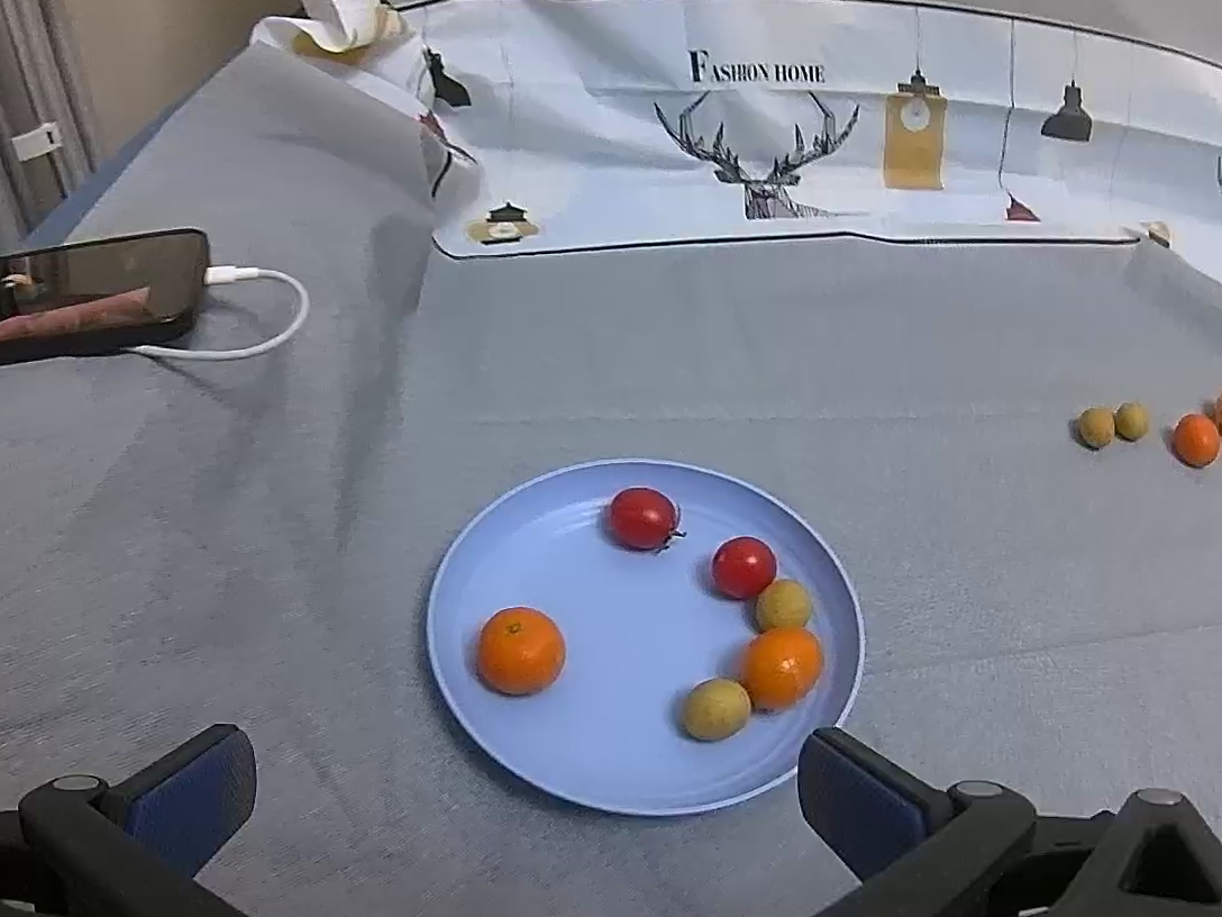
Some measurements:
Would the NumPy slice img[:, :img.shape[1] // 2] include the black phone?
Yes.
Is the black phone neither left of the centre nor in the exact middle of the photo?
No.
